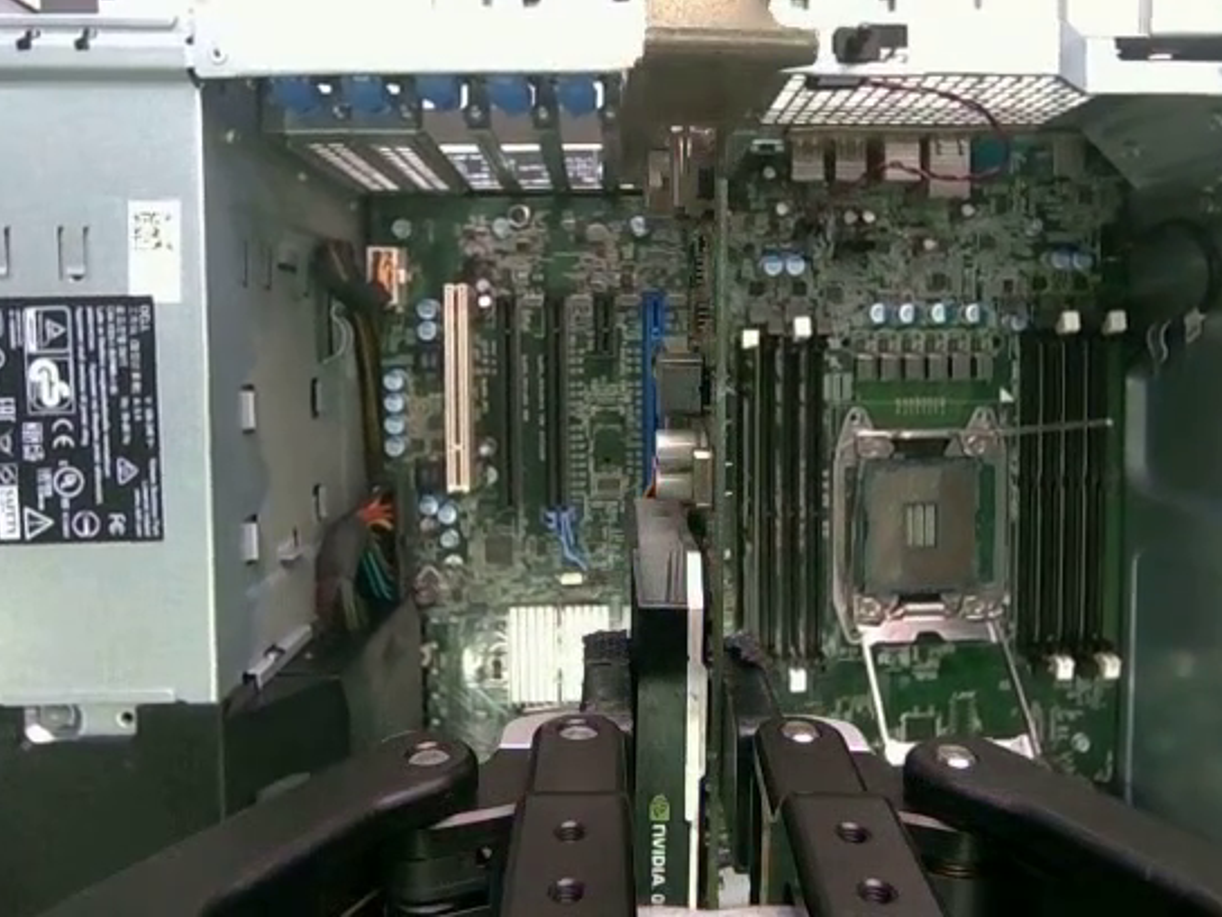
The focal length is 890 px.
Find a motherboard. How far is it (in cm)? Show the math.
Location: (886, 315)
Endpoints: (382, 448), (1117, 458)
Apparent span = √((1117 − 382)² + (458 − 448)²) = 735 px
Actual span ≈ 31.7 cm
Depth = focal length × actual span ÷ apparent span = 890 × 31.7 ÷ 735 = 38.4 cm
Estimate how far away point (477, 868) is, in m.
0.095
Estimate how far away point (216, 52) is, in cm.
22.2
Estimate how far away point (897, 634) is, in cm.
37.3
